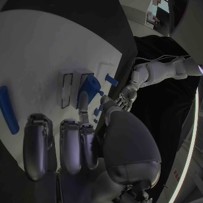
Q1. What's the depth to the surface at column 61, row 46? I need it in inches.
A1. 3.7 inches.

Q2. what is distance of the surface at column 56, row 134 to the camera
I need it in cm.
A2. 14.7 centimeters.

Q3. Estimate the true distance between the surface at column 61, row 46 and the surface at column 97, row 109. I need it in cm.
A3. 23.5 centimeters.

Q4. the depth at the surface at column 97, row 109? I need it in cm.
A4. 30.8 centimeters.

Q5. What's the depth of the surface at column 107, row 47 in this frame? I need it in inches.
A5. 7.8 inches.

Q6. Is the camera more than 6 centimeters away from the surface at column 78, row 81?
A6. Yes.

